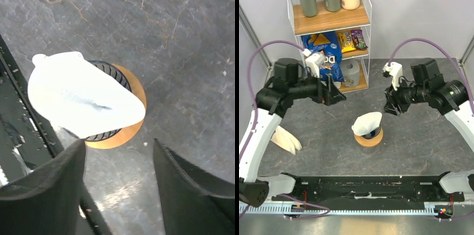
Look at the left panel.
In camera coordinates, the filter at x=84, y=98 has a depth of 22.1 centimetres.
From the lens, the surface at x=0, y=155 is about 49.9 centimetres away.
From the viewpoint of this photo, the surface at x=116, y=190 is 45.4 centimetres away.
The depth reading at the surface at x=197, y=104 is 43.5 centimetres.
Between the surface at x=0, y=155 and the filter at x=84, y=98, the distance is 37.1 centimetres.
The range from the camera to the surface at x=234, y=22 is 43.0 centimetres.
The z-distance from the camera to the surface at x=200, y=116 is 43.3 centimetres.
